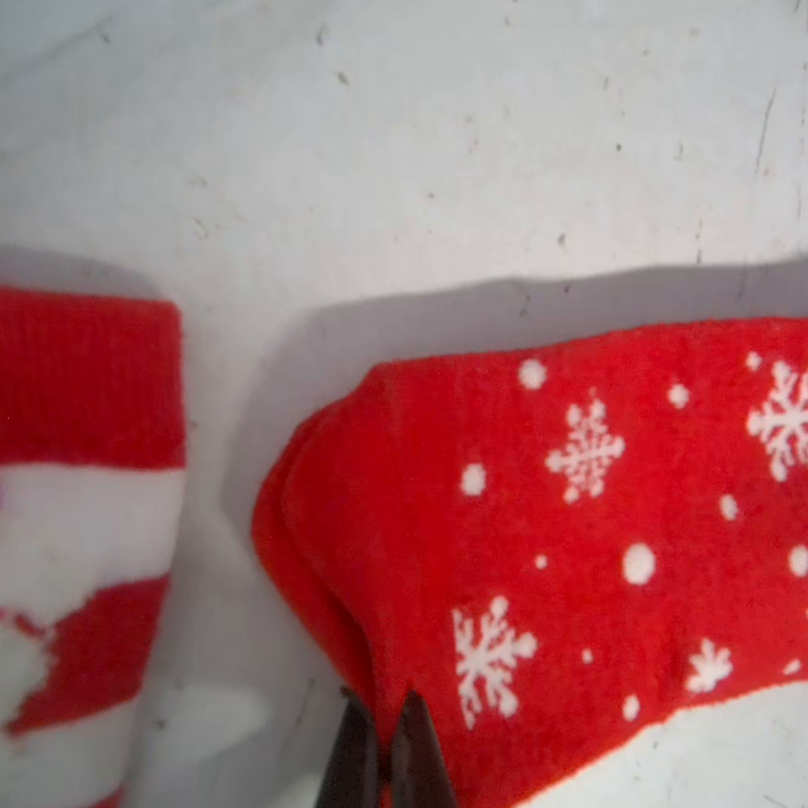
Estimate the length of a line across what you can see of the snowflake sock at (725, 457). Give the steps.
Physical size: about 7.9 cm
Edge pixels: (684, 325), (794, 679)
Apparent size = sqrt((794 - 684)^2 + (679 - 325)^2) = 371 px
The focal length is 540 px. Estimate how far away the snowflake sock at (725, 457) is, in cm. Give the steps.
Depth = focal length * physical size / apparent size = 540 * 7.9 / 371 = 11.5 cm
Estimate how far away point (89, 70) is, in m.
0.076
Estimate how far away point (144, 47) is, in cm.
7.8
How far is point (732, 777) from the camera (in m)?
0.140
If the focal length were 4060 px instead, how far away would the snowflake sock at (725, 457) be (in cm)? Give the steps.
Depth = focal length * physical size / apparent size = 4060 * 7.9 / 371 = 86.5 cm
